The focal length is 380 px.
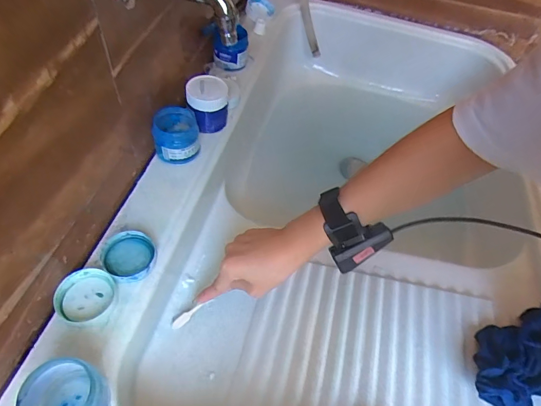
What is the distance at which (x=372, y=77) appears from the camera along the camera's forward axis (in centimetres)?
90.9

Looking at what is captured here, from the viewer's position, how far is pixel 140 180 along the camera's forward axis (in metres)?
0.478

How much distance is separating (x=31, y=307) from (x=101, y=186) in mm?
135

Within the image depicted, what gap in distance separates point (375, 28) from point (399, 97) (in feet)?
0.566

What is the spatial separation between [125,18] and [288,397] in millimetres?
420

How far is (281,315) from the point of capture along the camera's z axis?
0.464m

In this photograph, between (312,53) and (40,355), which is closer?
(40,355)

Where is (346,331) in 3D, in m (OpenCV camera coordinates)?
(0.089, 0.152, 0.446)

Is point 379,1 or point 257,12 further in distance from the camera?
point 379,1

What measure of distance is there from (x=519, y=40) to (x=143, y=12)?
872mm

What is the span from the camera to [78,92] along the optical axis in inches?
12.82

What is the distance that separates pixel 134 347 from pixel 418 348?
1.062 feet

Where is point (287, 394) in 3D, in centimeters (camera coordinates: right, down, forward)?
(1.9, 20.6, 40.5)

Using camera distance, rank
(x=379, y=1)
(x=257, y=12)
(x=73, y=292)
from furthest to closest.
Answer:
(x=379, y=1) → (x=257, y=12) → (x=73, y=292)

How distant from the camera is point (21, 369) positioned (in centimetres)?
33.8

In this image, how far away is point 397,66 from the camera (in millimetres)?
888

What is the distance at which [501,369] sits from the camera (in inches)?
15.36

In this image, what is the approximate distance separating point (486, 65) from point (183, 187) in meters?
0.755

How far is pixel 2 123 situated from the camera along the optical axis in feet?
0.847

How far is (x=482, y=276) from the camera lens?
1.628ft

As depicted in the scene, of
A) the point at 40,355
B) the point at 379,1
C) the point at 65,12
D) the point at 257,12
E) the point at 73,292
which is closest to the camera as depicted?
the point at 65,12

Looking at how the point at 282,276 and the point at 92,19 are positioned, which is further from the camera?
the point at 282,276

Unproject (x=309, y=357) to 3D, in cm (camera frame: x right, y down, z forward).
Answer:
(4.4, 17.6, 43.0)
